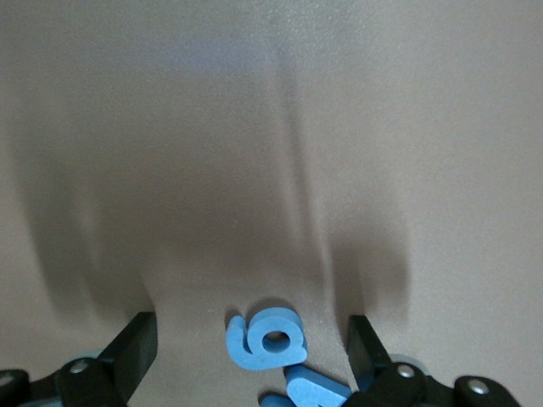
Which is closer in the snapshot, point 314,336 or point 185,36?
point 185,36

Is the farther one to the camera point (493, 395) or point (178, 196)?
point (178, 196)

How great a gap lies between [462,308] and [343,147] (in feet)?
0.283

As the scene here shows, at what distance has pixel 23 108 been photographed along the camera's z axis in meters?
0.129

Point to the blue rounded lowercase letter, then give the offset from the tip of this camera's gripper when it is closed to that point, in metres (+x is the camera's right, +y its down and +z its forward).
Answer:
(267, 339), offset (0.007, -0.004, -0.021)

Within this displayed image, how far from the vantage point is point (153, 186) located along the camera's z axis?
0.439 feet

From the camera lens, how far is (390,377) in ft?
0.332

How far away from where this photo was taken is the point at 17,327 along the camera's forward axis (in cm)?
14.7

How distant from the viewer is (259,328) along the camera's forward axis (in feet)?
0.451

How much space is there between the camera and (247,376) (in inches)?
5.85

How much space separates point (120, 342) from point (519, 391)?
172 mm

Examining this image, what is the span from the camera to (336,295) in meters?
0.140

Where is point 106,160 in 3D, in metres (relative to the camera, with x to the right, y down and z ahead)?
(-0.068, -0.019, 0.132)

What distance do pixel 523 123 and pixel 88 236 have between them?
18.1 centimetres

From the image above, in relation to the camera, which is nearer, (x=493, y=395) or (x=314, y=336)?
(x=493, y=395)

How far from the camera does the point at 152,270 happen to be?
140 millimetres

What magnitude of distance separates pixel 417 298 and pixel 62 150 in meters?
0.159

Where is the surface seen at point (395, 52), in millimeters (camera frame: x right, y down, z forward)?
(46, -58, 122)
